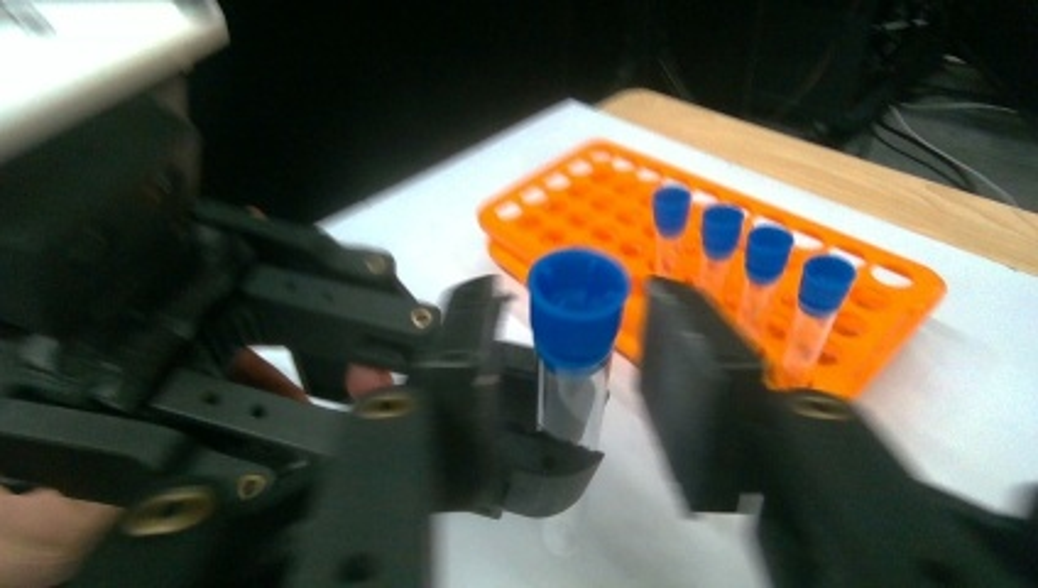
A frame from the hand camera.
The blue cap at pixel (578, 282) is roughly 1.1 centimetres across.
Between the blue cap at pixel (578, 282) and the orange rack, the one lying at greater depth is the orange rack.
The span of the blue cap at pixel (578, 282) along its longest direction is 1.6 centimetres.
